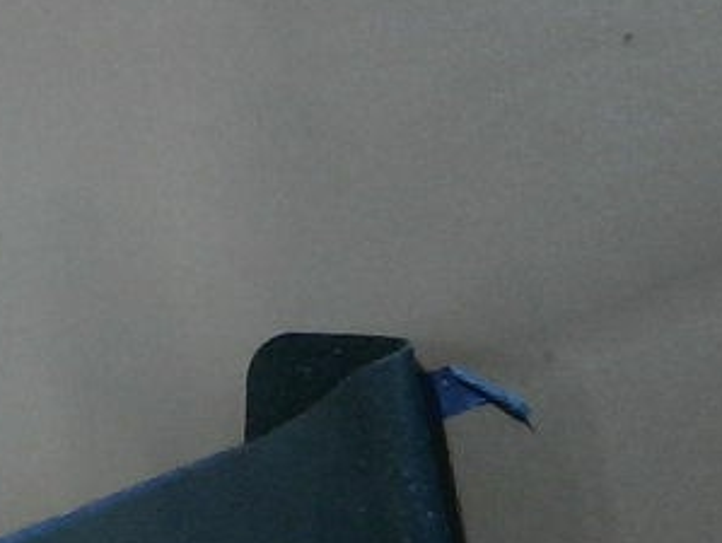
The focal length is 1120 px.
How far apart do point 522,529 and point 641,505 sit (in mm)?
23

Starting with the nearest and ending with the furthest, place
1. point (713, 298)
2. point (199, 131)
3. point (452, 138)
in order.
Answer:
point (713, 298), point (452, 138), point (199, 131)

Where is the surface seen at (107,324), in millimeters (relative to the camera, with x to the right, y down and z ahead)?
(-61, 13, 265)

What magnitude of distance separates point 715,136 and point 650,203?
0.02 metres

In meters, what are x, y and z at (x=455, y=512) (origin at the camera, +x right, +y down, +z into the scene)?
(0.018, 0.047, 0.222)

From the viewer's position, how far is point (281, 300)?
24.8cm

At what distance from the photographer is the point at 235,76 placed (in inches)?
10.11

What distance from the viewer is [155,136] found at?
0.868ft

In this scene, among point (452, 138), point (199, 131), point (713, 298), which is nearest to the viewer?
point (713, 298)

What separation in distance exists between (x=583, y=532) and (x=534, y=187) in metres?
0.07

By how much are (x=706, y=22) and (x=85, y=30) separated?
14.8cm

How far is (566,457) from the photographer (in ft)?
0.72

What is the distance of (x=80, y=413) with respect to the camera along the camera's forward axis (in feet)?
0.88

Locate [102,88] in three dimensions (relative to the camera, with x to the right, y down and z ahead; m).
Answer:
(-0.064, -0.045, 0.272)

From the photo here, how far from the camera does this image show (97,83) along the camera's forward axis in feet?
0.89

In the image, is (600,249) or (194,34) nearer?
(600,249)

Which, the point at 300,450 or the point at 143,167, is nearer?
the point at 300,450

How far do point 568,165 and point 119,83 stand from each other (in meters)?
0.11

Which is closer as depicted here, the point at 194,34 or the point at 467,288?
the point at 467,288

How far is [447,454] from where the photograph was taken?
22.9cm

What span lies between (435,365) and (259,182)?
0.06 metres

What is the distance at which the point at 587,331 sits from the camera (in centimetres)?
22.1

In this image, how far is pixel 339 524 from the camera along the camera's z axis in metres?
0.22
